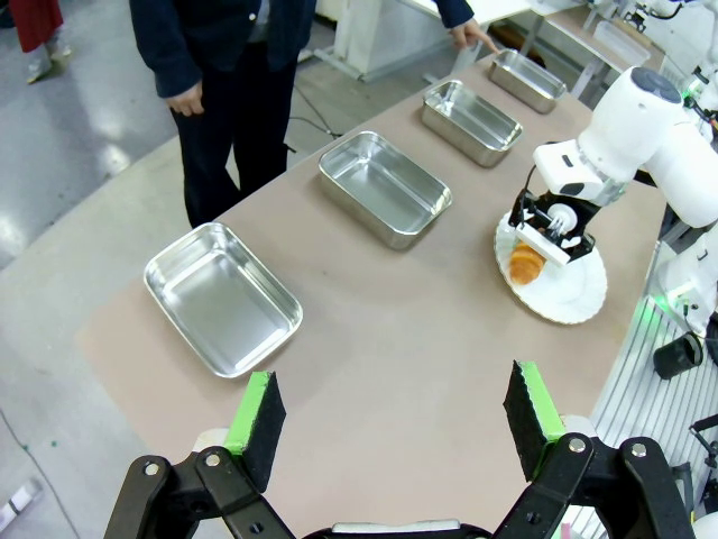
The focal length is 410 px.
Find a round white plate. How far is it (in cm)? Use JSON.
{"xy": [567, 294], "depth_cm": 60.0}
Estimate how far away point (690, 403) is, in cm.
70.6
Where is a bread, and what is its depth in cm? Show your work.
Position in the image: (527, 263)
Edge pixels: (510, 257), (539, 274)
Size in the image = sqrt((539 - 510)^2 + (274 - 257)^2) = 34 px
True size ≈ 5.0 cm
Depth = focal length * true size / size in the image = 410 * 5.0 / 34 = 60.3 cm
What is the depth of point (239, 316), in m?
0.494
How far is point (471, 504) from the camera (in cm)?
43.0
